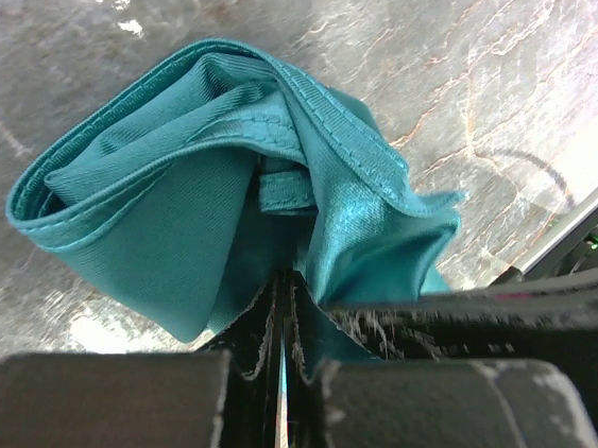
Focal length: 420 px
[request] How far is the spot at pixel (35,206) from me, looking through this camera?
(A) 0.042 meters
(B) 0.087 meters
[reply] (B) 0.087 meters
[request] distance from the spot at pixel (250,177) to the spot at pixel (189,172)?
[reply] 0.018 meters
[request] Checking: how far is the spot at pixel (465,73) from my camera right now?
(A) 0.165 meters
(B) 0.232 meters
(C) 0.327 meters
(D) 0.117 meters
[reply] (A) 0.165 meters
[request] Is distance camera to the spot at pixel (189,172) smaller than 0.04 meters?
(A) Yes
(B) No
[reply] (B) No
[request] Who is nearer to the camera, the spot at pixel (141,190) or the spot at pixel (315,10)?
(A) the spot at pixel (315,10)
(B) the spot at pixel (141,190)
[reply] (B) the spot at pixel (141,190)
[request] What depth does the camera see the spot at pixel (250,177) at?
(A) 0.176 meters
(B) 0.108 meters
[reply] (B) 0.108 meters
